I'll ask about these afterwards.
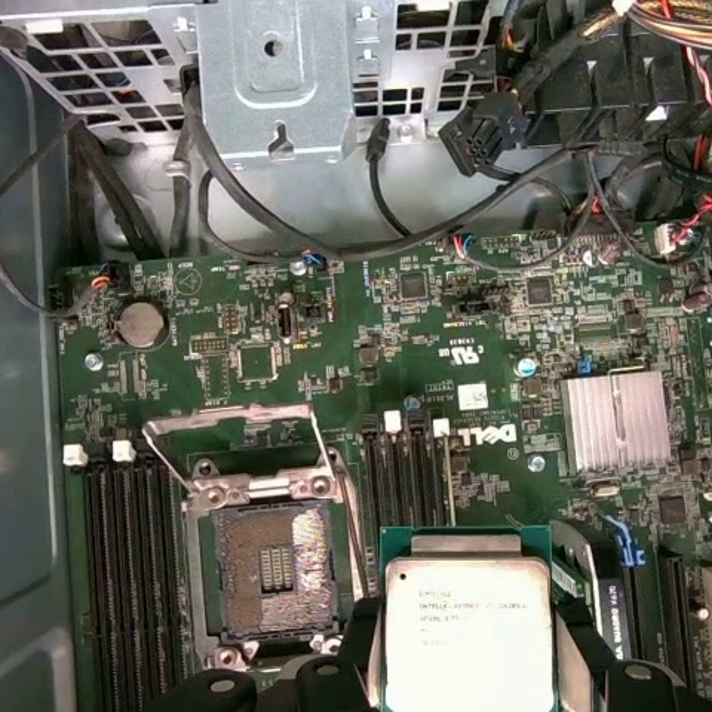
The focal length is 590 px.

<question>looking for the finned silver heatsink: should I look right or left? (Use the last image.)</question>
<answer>Right</answer>
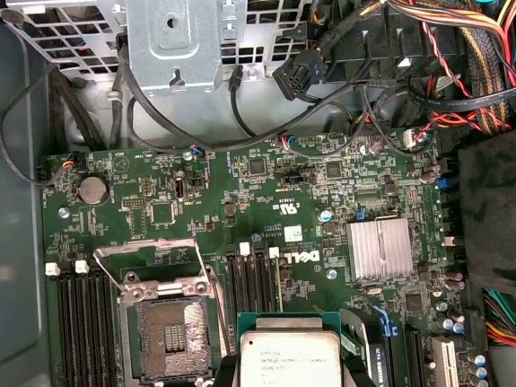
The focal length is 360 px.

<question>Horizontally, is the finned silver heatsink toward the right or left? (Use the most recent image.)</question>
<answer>Right</answer>
